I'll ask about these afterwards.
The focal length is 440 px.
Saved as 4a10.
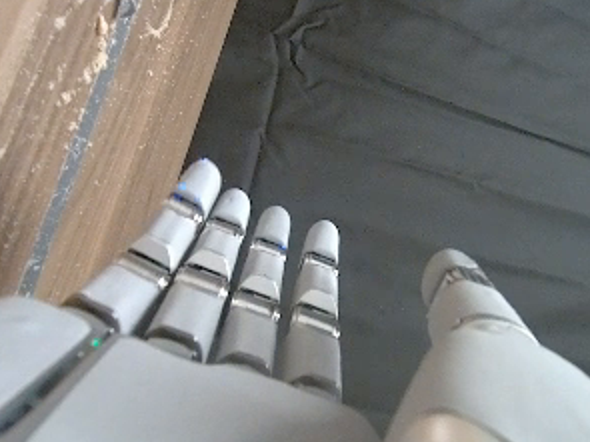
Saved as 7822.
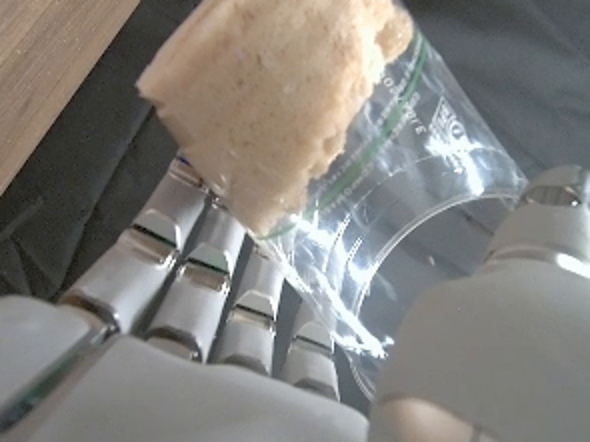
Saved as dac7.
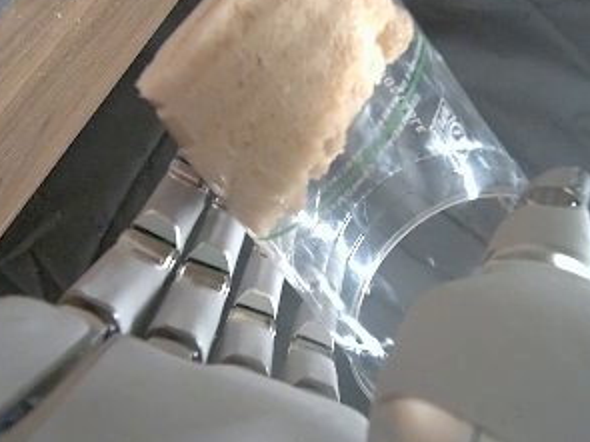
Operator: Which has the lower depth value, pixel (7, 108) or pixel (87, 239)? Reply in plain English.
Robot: Pixel (7, 108) is closest.
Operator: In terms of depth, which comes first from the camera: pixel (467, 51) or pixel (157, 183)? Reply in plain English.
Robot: That's pixel (157, 183).
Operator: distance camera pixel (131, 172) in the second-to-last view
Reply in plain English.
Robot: That's 601 millimetres.
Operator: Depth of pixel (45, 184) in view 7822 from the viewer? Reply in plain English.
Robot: Looks like 568 millimetres.
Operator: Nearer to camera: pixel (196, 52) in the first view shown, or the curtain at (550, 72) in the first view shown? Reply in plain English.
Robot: Pixel (196, 52) in the first view shown sits closer.
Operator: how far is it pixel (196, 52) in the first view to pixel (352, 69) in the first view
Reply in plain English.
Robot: The distance is about 219 millimetres.
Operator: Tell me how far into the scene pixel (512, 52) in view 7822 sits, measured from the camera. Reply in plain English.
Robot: The camera is 811 millimetres from pixel (512, 52) in view 7822.
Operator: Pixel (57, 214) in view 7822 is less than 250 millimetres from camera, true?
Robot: Nope.
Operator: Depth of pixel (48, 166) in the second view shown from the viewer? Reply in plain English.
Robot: Roughly 571 millimetres from the viewpoint.
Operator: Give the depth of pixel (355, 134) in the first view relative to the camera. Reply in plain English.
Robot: Somewhere near 582 millimetres.
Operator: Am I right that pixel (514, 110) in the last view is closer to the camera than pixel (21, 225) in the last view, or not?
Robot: Nope.
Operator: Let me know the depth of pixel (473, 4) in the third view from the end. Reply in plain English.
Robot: Maybe 637 millimetres.
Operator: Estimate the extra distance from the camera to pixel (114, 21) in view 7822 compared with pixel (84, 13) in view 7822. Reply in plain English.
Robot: It's 86 millimetres farther away.
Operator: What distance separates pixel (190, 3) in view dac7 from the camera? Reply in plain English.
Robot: Looks like 667 millimetres.
